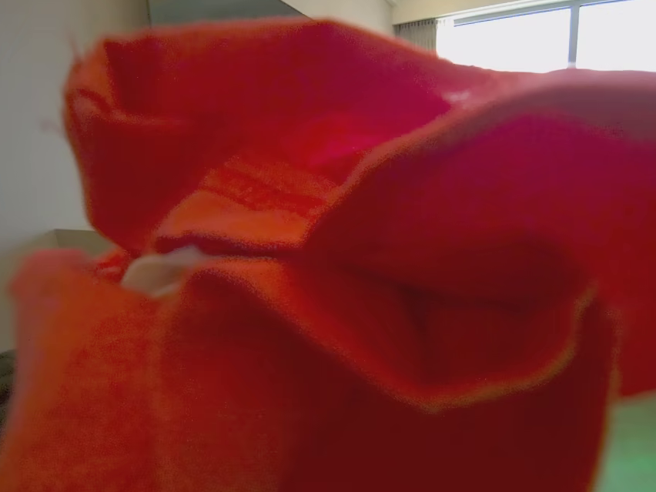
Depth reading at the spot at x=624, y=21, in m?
~2.52 meters
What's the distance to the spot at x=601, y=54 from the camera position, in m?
~2.64 meters
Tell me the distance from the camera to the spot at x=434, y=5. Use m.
~3.09 meters
